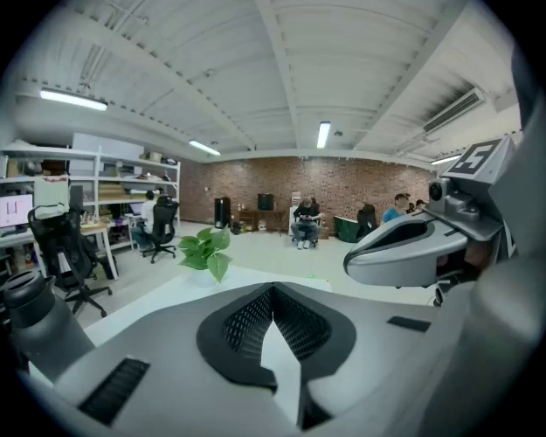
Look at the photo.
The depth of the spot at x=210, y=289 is 0.416 meters.
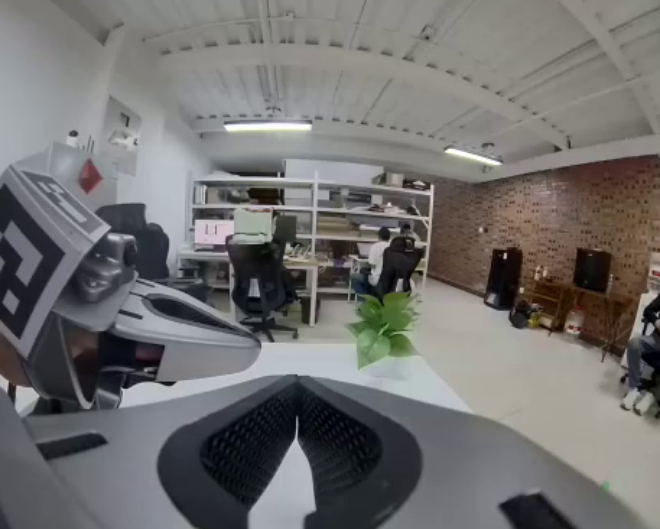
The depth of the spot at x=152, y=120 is 1.489 meters.
